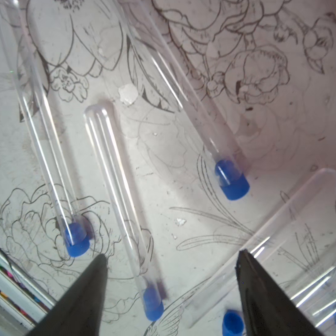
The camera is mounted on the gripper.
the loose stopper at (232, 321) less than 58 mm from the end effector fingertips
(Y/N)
N

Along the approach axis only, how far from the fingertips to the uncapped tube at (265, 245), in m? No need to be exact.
0.04

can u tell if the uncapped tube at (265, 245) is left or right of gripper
right

